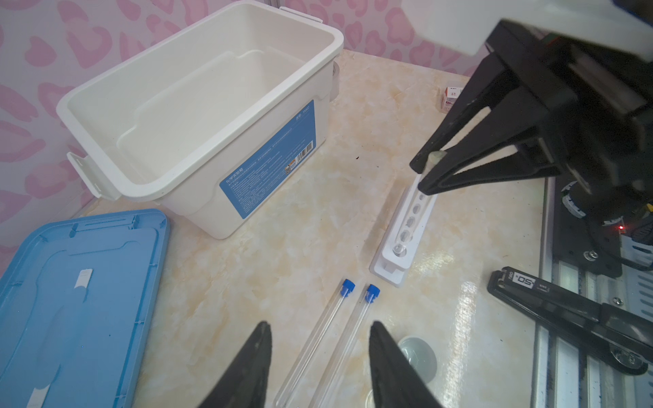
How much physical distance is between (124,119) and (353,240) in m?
0.387

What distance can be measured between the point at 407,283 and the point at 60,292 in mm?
512

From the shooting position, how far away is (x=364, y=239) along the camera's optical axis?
0.353 metres

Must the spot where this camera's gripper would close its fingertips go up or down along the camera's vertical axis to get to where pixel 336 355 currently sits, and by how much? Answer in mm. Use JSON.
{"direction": "down", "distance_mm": 126}

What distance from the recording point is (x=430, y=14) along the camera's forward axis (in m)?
0.078

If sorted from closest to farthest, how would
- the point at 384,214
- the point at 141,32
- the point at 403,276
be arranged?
the point at 403,276 < the point at 384,214 < the point at 141,32

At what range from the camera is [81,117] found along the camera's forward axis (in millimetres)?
296

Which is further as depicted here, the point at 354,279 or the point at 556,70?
the point at 354,279

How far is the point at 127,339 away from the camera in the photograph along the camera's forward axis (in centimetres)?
30.4

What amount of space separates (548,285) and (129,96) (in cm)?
59.9

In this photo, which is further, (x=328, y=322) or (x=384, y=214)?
(x=384, y=214)

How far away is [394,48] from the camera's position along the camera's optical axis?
2.018ft

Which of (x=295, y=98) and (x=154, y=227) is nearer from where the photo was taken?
(x=295, y=98)

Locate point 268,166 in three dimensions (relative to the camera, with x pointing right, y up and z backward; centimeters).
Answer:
(-7.3, 5.1, -33.8)

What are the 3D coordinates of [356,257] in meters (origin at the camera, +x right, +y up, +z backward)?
(0.058, -0.076, -0.341)

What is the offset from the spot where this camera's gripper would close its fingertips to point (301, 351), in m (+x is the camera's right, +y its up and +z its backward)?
(-0.020, -0.124, -0.194)

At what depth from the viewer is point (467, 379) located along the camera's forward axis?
264 mm

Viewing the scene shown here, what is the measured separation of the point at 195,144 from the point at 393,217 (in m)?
0.388

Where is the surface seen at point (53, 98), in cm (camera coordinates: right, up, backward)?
(-42.3, 15.7, -36.4)

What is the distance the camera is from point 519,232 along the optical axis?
34.2 centimetres

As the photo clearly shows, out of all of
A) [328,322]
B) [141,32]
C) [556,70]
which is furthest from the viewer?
[141,32]

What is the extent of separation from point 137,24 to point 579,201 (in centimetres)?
78.2

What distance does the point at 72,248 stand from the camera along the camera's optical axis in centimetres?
37.6

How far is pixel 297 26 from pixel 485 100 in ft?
1.047

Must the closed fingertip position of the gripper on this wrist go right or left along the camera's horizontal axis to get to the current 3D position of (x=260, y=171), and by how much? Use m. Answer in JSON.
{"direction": "left", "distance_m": 0.081}

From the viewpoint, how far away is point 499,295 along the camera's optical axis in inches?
11.65

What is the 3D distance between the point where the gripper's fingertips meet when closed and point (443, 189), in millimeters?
134
